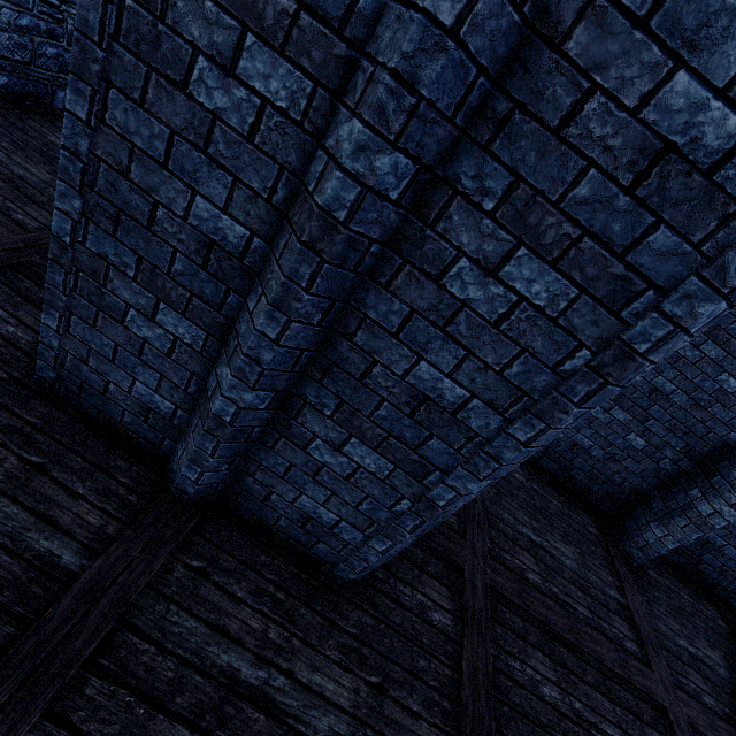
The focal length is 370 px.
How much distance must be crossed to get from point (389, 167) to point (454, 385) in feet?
3.80

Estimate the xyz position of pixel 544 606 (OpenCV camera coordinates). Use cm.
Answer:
(209, 283, 436)

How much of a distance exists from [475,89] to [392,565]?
3.77 m

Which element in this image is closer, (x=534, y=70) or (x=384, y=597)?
(x=534, y=70)

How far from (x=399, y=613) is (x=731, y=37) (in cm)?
405

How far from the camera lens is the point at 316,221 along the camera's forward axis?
1676mm

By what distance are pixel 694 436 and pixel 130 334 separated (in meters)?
7.75

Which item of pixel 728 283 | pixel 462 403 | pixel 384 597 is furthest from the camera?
pixel 384 597

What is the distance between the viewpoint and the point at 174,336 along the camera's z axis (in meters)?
2.44

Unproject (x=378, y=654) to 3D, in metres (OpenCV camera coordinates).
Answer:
(0.09, 2.33, 2.99)

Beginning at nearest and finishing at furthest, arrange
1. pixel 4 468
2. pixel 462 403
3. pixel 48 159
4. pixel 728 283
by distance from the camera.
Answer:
pixel 728 283 < pixel 462 403 < pixel 4 468 < pixel 48 159

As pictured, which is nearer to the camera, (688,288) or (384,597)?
(688,288)

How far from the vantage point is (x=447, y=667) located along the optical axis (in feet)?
10.6

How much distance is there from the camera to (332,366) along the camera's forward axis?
223cm

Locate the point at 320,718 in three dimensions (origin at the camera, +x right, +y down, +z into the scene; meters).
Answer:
(-0.32, 2.38, 2.50)

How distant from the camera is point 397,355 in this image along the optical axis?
82.2 inches

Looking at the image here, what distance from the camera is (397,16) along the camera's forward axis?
4.43 feet

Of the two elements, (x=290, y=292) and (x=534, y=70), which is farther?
(x=290, y=292)

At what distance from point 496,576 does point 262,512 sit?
293 cm

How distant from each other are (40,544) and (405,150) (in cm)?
311

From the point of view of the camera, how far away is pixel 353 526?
112 inches

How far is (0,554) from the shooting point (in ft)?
7.22

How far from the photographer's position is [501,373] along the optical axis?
1.98m
